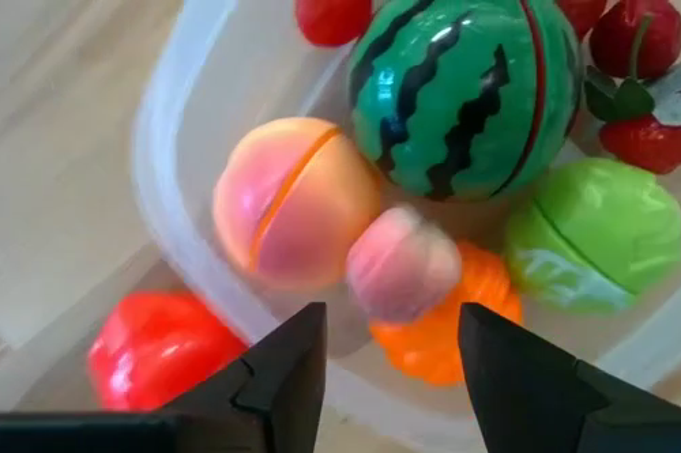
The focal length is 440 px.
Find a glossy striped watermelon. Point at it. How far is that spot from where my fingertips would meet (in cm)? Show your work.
Where the fingertips would meet: pixel (402, 326), depth ≈ 11.0 cm
Glossy striped watermelon: pixel (465, 65), depth ≈ 10.0 cm
Forward = object depth - fingertip depth = 10.0 - 11.0 = -1.0 cm
Right of the fingertips ≈ 1.3 cm
Down from the fingertips ≈ -6.1 cm
Total distance = √(forward² + right² + down²) = √((-1.0)² + 1.3² + (-6.1)²) = 6.3 cm
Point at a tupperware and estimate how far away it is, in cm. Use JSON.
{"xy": [241, 75], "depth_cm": 16.0}
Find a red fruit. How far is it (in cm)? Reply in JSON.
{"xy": [610, 42], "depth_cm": 12.5}
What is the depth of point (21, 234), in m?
0.18
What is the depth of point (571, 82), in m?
0.11
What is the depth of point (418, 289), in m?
0.11
